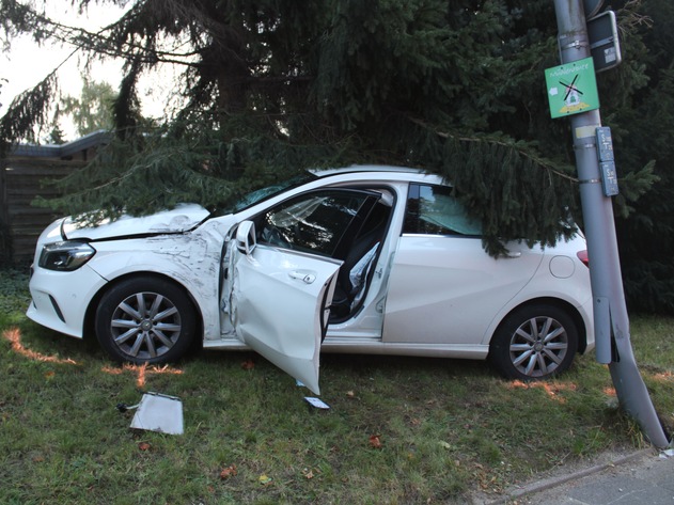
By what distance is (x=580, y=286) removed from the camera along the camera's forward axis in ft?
15.4

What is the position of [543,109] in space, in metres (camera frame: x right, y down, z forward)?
(1.83, -1.27, 5.06)

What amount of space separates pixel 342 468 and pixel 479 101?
11.0 ft

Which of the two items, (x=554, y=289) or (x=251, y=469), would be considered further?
(x=554, y=289)

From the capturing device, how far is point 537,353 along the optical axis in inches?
187

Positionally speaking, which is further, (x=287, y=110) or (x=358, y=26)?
(x=287, y=110)

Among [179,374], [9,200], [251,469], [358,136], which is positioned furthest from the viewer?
[9,200]

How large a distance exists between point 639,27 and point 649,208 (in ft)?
7.21

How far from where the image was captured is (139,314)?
4.22 meters

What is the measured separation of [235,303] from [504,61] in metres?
3.39

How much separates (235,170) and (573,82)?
9.80 ft

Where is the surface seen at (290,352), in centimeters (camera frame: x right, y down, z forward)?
(-29, 63, 352)

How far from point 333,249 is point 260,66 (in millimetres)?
2994

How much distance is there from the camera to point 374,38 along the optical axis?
464cm

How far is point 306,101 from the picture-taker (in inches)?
247

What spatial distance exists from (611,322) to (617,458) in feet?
2.92

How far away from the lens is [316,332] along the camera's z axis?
11.1 feet

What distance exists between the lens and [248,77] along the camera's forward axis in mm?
6804

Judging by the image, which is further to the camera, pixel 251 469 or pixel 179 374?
pixel 179 374

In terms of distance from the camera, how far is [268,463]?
3.25m

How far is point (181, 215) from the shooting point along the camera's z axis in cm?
442

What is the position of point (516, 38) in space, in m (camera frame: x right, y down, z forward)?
(1.93, -2.30, 6.13)

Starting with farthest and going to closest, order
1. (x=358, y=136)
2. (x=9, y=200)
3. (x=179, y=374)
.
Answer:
1. (x=9, y=200)
2. (x=358, y=136)
3. (x=179, y=374)
